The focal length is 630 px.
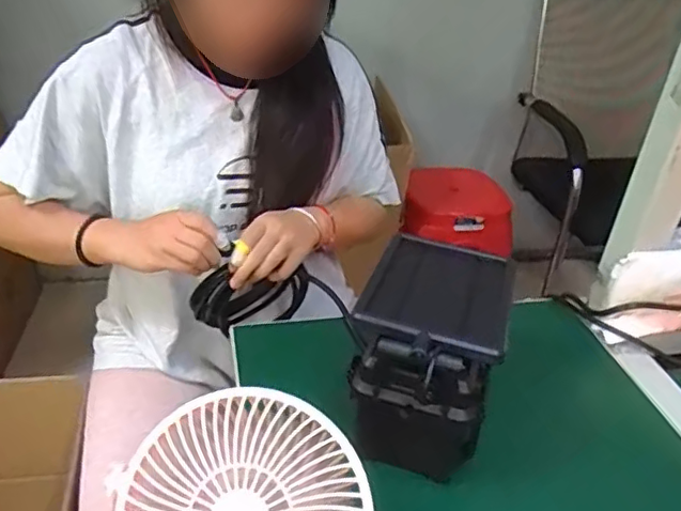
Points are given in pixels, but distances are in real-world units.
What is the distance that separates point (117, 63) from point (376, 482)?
0.55 meters

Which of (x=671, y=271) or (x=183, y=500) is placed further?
(x=671, y=271)

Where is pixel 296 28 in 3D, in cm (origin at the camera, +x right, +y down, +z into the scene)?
(-5.3, -27.2, 75.0)

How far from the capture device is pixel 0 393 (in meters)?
0.94

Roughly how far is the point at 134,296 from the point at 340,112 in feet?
1.24

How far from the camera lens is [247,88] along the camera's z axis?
76.6 cm

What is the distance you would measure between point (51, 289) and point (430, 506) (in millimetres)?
1822

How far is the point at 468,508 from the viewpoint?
523mm

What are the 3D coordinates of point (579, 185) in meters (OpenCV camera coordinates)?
(0.593, -0.174, 1.589)

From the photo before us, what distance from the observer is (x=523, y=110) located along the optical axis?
6.167ft

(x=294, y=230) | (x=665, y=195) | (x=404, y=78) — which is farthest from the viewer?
(x=404, y=78)

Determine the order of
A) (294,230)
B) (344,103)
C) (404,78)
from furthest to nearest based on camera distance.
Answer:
(404,78)
(344,103)
(294,230)

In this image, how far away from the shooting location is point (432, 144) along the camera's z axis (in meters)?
1.93

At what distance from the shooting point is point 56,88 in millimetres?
735

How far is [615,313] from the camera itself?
699 millimetres

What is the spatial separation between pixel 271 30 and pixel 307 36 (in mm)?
46

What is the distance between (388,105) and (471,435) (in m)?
0.91

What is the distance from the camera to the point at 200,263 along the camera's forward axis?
0.68 m

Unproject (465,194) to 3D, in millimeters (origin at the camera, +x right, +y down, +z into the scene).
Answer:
(333, -164, 1694)

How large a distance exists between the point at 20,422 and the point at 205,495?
768mm

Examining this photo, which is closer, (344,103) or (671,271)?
(671,271)

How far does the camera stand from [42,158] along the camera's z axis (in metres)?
0.73

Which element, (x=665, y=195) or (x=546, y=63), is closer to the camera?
(x=665, y=195)
